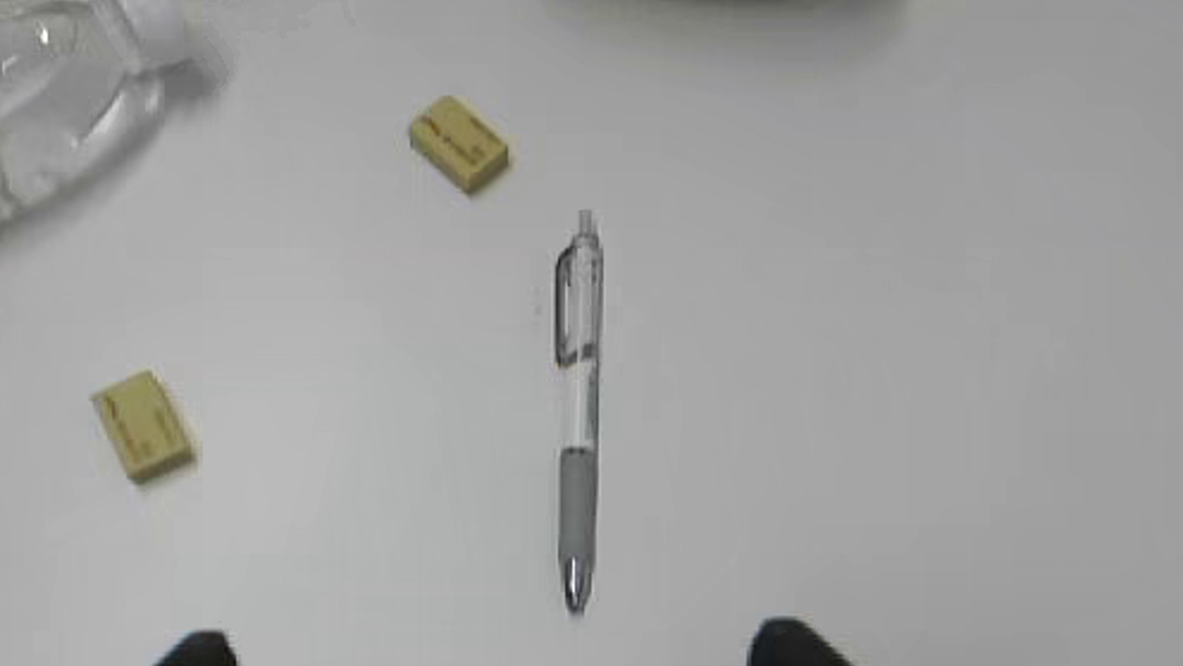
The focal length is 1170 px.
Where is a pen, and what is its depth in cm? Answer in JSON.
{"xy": [580, 266], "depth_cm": 41.0}
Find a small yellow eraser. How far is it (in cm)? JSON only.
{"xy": [447, 132], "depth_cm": 42.2}
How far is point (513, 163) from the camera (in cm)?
43.1
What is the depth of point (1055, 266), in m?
0.423
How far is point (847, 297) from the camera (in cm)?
41.7
